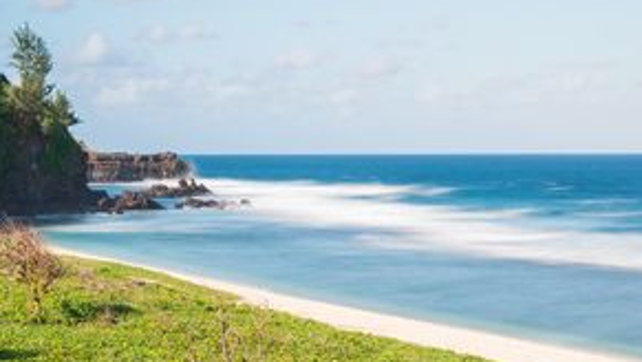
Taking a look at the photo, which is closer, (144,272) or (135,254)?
(144,272)

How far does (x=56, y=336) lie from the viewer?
32.4 meters

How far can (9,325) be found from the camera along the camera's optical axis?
33782 mm

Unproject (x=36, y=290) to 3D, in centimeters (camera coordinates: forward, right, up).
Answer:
(3667, -1059, -404)

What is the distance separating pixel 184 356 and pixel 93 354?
2.74 metres

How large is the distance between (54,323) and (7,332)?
2493 mm

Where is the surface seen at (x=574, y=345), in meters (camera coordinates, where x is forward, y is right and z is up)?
(43.44, 11.45, -7.39)

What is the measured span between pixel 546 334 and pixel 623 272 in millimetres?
23283

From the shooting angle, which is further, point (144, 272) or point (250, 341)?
point (144, 272)

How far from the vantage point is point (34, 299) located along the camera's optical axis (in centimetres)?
3654

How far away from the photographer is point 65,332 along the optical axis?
109 ft

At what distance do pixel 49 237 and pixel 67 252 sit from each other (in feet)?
43.4

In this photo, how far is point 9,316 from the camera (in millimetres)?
35332

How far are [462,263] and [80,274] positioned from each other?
34728 mm

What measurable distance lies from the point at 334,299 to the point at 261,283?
655 centimetres

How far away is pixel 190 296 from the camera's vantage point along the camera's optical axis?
1723 inches

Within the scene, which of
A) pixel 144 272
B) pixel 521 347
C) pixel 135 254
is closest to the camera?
pixel 521 347

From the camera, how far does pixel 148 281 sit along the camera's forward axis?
49.4 m

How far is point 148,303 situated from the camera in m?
39.9

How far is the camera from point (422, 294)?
57495 mm

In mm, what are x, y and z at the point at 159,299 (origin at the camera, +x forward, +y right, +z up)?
(41177, -6752, -4937)

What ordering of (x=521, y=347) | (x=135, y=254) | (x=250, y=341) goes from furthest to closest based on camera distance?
(x=135, y=254) → (x=521, y=347) → (x=250, y=341)

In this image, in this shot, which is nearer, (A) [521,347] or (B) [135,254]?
(A) [521,347]
